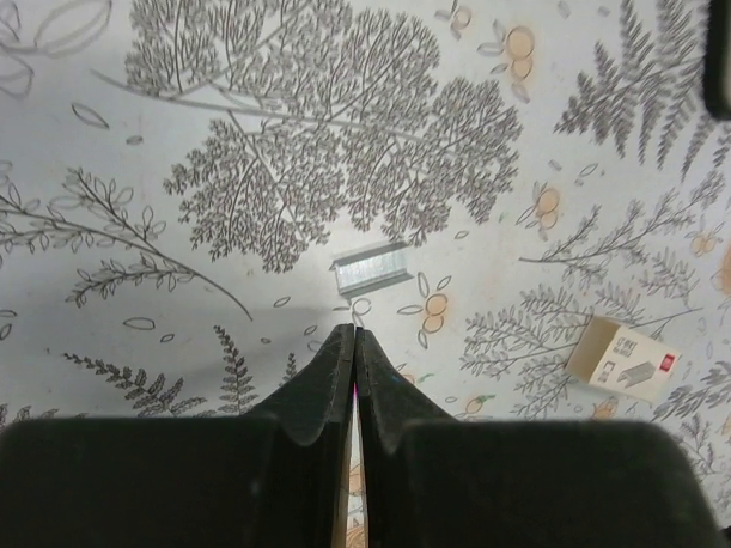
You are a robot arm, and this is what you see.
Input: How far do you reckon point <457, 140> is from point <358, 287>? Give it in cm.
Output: 6.1 cm.
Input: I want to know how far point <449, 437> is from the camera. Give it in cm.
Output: 3.3 cm.
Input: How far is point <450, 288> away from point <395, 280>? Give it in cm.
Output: 2.5 cm.
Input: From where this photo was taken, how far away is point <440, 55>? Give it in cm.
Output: 15.0 cm.
